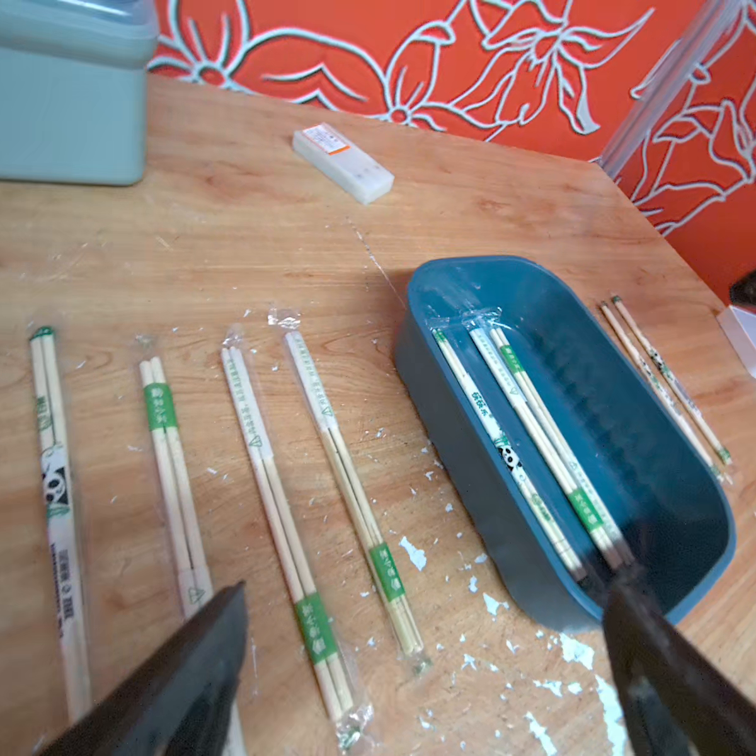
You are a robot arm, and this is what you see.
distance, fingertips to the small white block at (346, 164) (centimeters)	41
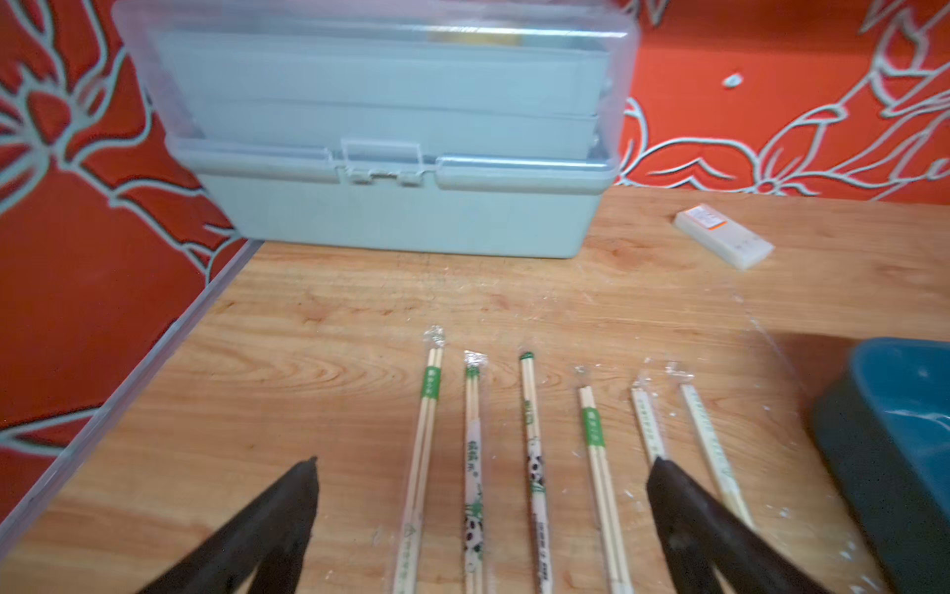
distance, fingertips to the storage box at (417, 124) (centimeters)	28
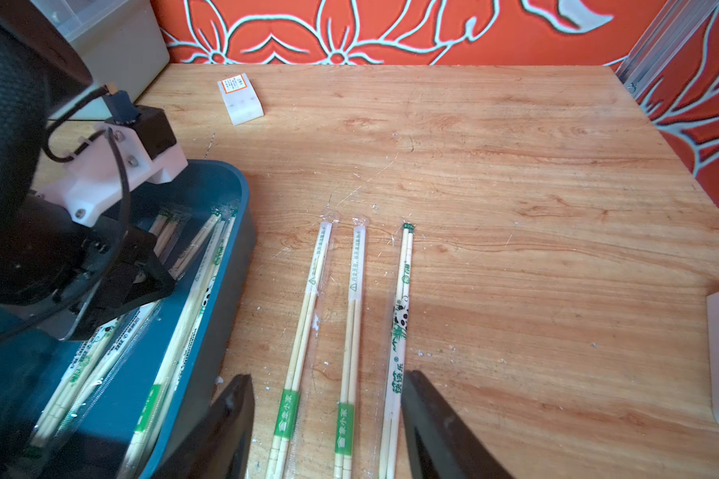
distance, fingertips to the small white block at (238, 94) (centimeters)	42
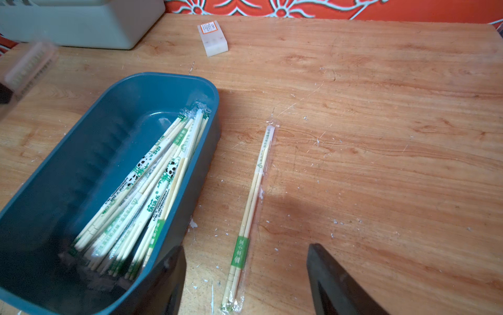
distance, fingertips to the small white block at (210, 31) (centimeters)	43
